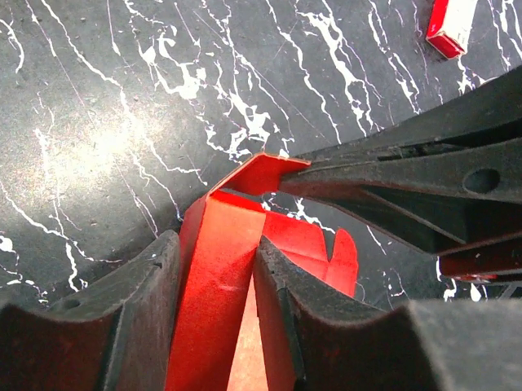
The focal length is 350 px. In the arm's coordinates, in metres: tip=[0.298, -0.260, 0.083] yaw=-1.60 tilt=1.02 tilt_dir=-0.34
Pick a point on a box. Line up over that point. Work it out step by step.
Box: pixel (441, 22)
Spot straight below the gripper: (214, 240)
Gap right in the picture ≈ 0.250 m
Gap up in the picture ≈ 0.190 m
Picture right, in the arm's axes = (cos(yaw), sin(yaw)) = (cos(-1.60), sin(-1.60)) = (-0.029, -1.000)
Picture up, in the arm's axes = (-sin(yaw), cos(yaw)) = (1.000, -0.029)
Move = gap right * picture right + gap up * picture up = 0.250 * (-0.029, -1.000) + 0.190 * (1.000, -0.029) = (0.183, -0.256) m
Goal = tip + move = (0.298, -0.260) + (0.183, -0.256) = (0.481, -0.516) m
Length of the move = sqrt(0.183^2 + (-0.256)^2) = 0.315 m
Already lined up (within 0.02 m)? 0.315 >= 0.02, so no
